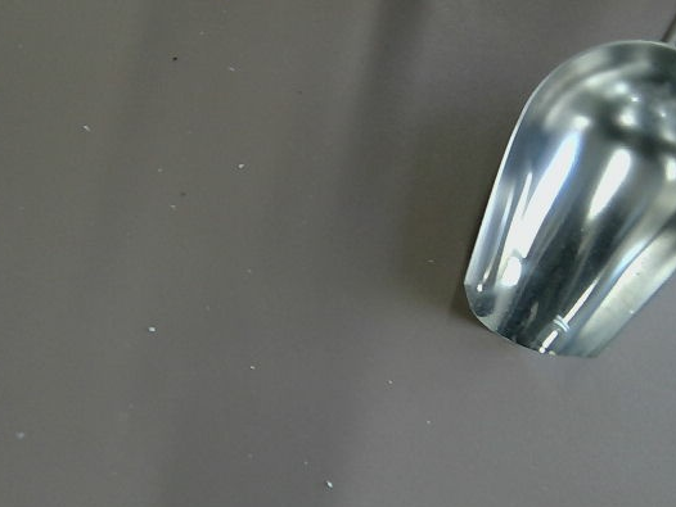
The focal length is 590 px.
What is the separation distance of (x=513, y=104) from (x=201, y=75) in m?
0.165

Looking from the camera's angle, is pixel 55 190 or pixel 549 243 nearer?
pixel 549 243

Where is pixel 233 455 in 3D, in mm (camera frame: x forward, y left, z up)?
(302, 53, -101)

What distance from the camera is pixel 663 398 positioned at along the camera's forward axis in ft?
0.967

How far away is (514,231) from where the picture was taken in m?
0.279

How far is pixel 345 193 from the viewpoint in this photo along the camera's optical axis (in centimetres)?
30.7

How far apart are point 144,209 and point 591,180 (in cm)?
22.4

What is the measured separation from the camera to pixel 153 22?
1.036 ft

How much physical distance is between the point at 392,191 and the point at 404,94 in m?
0.052

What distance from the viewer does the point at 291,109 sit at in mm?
310

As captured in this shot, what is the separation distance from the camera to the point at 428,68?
308 mm

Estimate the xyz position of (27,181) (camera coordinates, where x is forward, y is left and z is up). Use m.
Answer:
(0.314, 0.165, 0.038)

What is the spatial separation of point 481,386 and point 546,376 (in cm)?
3.3

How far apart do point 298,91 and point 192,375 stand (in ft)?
0.516

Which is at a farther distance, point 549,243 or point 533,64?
point 533,64

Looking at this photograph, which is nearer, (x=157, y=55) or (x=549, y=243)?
(x=549, y=243)

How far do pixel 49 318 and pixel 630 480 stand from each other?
303 millimetres

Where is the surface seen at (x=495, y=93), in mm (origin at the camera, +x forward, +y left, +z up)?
(306, -82, 83)

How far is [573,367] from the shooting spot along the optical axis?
0.298m

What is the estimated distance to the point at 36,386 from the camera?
1.011 feet

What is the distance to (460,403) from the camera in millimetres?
299
